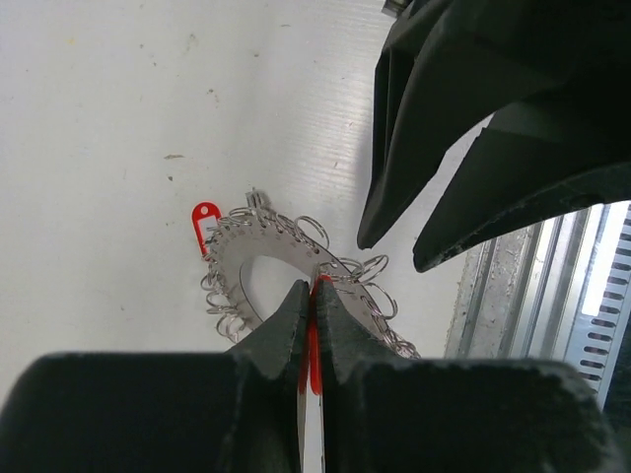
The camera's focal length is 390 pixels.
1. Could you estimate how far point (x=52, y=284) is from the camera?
That's 0.305 meters.
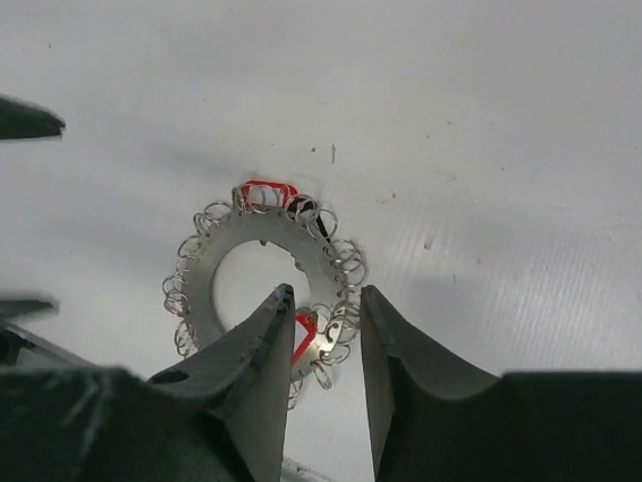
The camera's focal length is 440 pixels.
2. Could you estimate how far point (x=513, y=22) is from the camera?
That's 0.295 meters.
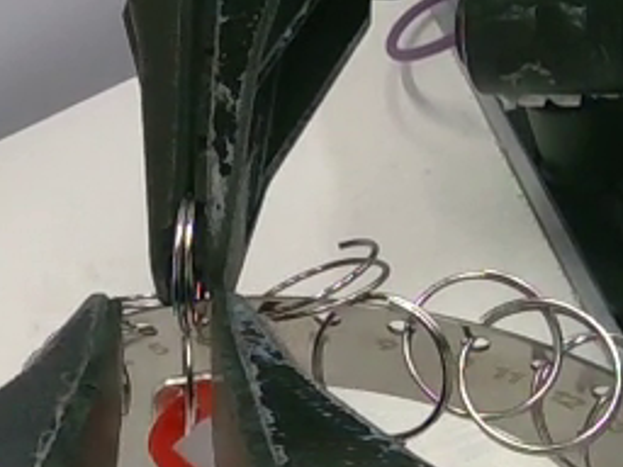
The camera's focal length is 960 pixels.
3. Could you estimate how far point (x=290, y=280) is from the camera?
That's 0.531 meters.
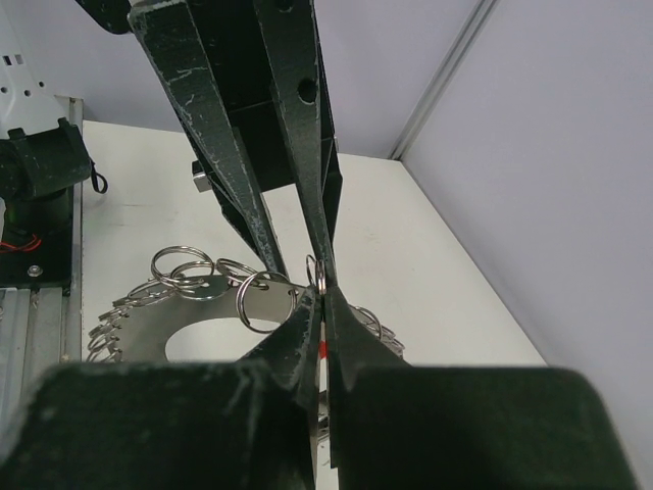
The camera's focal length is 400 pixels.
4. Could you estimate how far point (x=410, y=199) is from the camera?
That's 0.896 meters.
